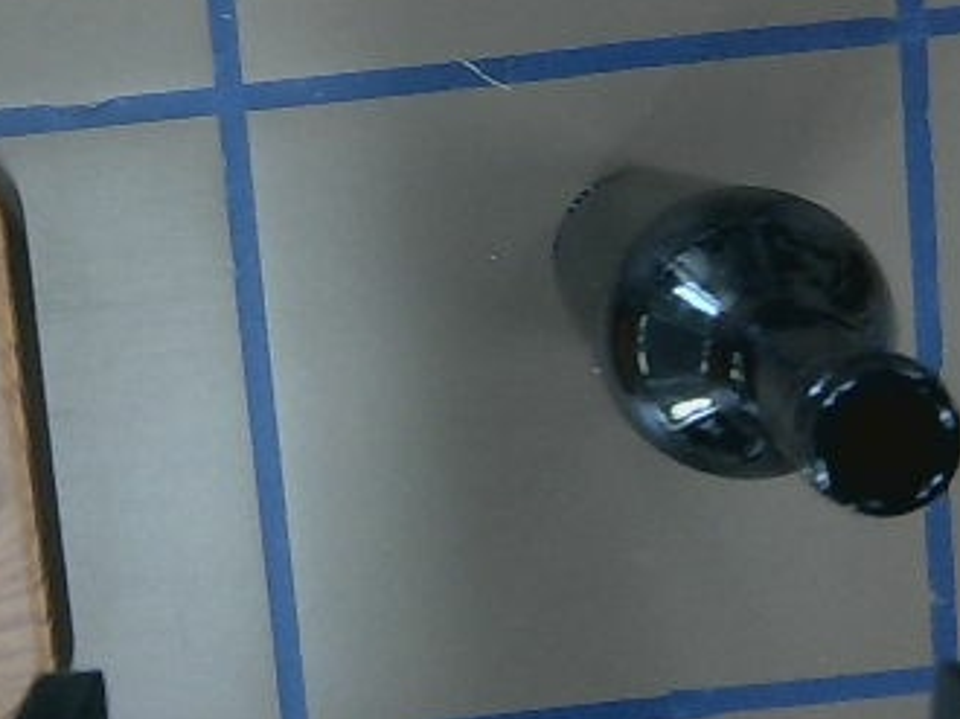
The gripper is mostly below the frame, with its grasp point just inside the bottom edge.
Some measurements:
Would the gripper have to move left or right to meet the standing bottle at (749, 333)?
right
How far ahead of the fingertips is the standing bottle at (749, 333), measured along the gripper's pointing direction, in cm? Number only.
14.7
